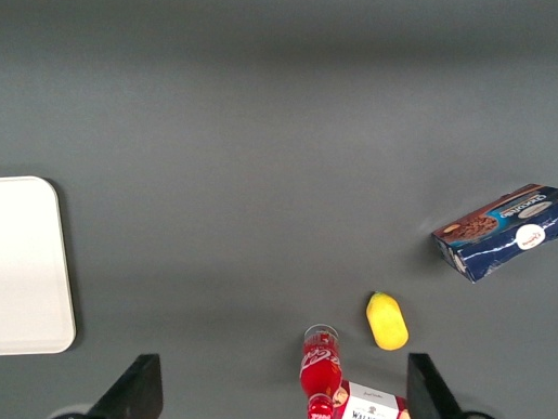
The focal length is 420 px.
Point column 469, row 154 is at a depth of 56.9 cm.
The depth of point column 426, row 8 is 55.4 cm.
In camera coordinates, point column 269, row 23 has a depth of 57.5 cm.
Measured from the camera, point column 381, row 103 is 57.3 cm away.
